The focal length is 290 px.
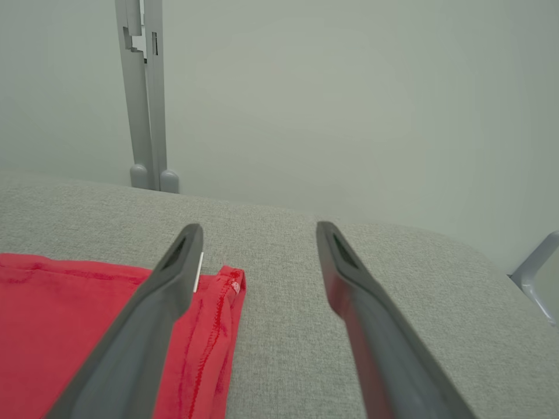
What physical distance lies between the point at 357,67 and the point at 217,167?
32.7 centimetres

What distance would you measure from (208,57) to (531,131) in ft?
2.048

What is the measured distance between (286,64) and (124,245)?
1.360 feet

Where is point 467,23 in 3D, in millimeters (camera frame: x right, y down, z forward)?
(301, -299, 481)

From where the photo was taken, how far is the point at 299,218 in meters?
0.352

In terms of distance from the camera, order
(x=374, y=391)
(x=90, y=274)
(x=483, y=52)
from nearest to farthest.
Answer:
(x=374, y=391)
(x=90, y=274)
(x=483, y=52)

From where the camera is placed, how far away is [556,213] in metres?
0.698

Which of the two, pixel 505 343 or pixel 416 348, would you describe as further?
pixel 505 343

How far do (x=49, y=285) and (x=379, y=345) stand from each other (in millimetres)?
224

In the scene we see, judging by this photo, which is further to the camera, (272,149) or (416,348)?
(272,149)

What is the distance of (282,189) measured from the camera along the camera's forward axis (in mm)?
650

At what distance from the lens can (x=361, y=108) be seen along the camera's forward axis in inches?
21.76

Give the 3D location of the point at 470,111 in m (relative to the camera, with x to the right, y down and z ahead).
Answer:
(0.351, -0.181, 0.561)

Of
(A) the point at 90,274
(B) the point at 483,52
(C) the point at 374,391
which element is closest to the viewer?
(C) the point at 374,391

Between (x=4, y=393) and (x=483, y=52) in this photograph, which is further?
(x=483, y=52)

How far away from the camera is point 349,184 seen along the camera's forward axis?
64.4cm

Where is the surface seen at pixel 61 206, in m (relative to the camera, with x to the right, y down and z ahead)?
(-0.223, -0.002, 0.272)

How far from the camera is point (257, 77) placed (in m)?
0.515

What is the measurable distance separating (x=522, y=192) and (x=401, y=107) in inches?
13.92

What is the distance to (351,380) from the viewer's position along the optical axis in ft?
0.638

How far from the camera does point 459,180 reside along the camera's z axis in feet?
2.109

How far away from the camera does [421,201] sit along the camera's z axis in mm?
673

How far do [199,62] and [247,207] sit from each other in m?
0.315
